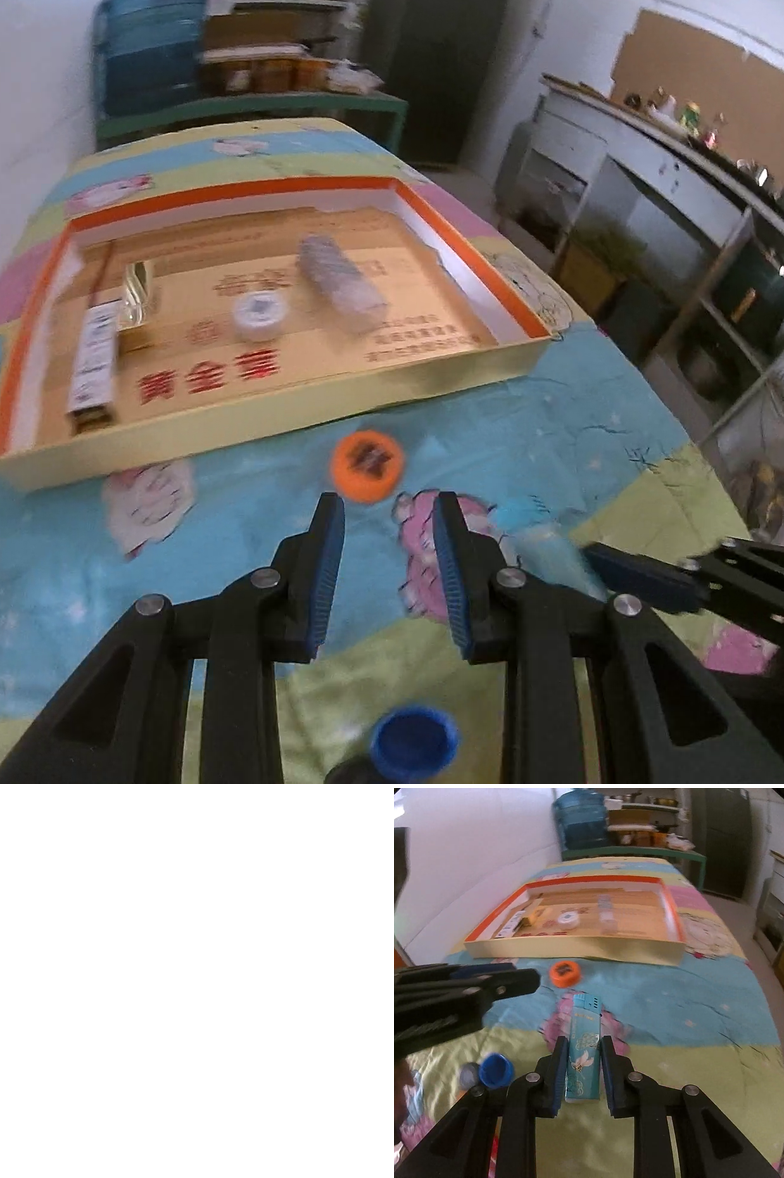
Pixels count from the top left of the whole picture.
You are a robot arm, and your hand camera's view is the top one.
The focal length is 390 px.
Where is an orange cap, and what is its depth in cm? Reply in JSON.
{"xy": [367, 462], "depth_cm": 16.2}
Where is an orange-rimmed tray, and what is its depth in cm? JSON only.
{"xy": [270, 424], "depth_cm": 16.4}
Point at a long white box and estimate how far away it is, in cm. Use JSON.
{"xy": [95, 367], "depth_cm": 15.8}
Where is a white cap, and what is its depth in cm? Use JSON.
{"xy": [259, 317], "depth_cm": 19.9}
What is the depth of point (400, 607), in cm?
13.9
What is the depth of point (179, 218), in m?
0.263
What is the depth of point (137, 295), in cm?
18.3
